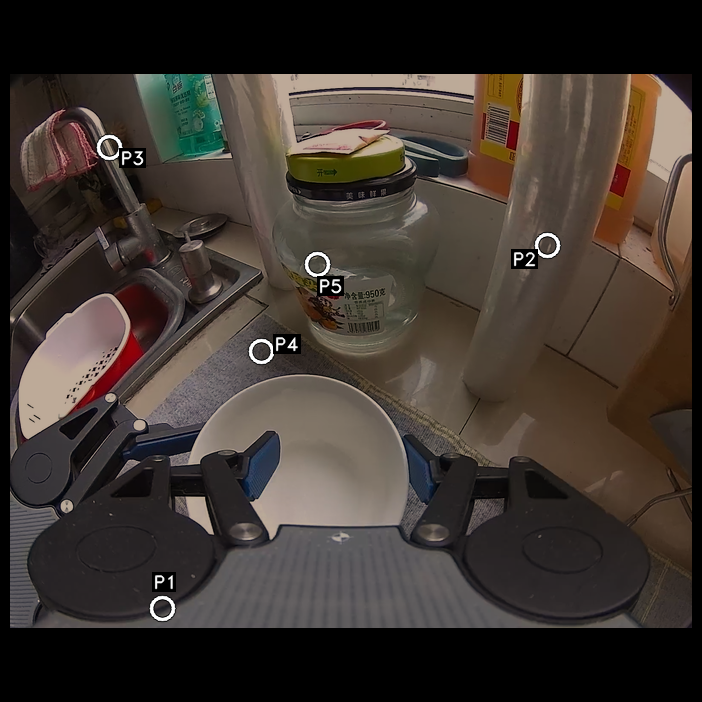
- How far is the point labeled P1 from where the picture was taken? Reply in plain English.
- It's about 1.3 in away.
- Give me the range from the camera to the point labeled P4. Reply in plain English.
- Estimated at 10.1 in.
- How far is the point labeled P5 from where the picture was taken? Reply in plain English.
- 7.2 in from the camera.
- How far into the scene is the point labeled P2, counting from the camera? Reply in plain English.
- The point labeled P2 sits about 4.5 in away.
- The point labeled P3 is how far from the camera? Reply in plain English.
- The depth is 9.6 in.
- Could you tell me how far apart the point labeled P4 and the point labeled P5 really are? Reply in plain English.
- About 4.0 in apart.
